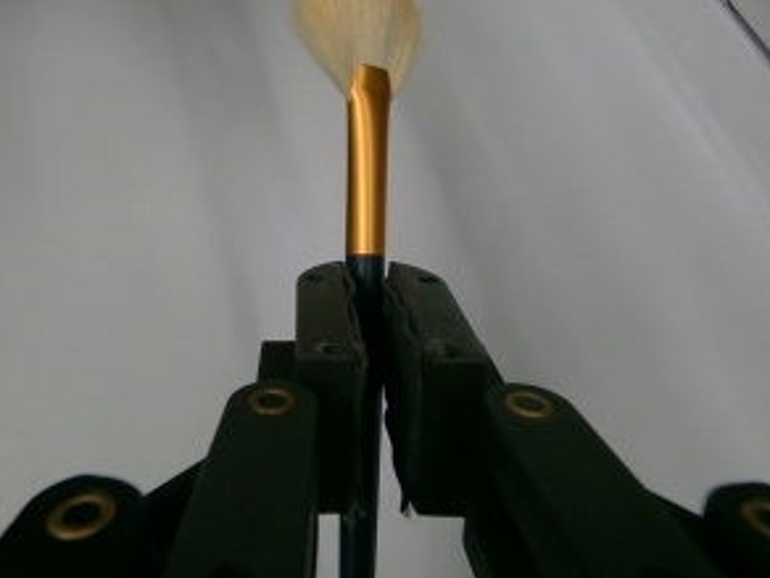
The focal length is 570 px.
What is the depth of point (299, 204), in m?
0.21
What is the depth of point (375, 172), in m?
0.09
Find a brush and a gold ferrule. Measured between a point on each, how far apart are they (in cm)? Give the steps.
Brush: at (357, 11), depth ≈ 8.6 cm
Gold ferrule: at (367, 98), depth ≈ 8.8 cm
Offset across the image ≈ 1.3 cm
Depth offset = 8.8 − 8.6 = 0.2 cm
Distance = √(offset across the image² + depth offset²) = √(1.3² + 0.2²) = 1.3 cm
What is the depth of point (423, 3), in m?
0.23
